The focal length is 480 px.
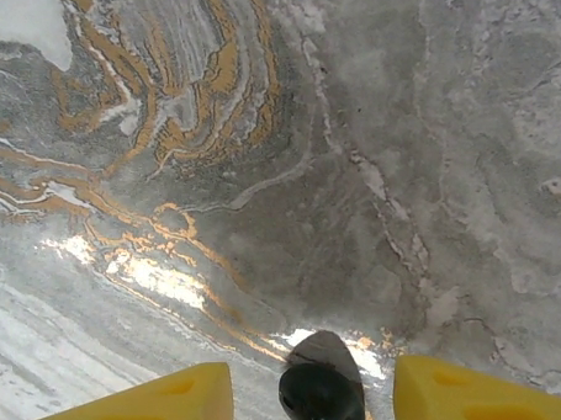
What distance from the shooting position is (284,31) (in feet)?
0.299

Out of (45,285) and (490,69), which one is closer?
(490,69)

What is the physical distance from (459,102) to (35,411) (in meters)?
0.125

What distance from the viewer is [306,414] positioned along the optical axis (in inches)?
4.02

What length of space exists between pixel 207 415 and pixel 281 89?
0.060m

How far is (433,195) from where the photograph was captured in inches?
3.76

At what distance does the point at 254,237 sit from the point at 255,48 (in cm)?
3.9

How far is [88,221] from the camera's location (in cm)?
10.8

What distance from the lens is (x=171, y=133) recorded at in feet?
0.328

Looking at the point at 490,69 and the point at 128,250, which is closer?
the point at 490,69

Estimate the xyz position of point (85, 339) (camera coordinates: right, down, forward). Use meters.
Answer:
(-0.046, 0.031, 0.117)

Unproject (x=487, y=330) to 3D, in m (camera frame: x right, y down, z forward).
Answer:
(0.045, 0.026, 0.102)

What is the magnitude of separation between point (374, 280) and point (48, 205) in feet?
0.240

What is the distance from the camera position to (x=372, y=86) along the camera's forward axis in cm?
9.1

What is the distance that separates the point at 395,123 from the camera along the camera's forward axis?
9.3 centimetres

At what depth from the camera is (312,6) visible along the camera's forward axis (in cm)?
8.9

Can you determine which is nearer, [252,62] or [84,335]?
[252,62]

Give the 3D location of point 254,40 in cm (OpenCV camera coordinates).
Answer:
(-0.5, -3.3, 9.2)

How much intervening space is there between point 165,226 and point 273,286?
0.027m

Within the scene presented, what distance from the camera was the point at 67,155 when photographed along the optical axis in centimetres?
10.5

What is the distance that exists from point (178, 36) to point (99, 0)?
0.056 feet
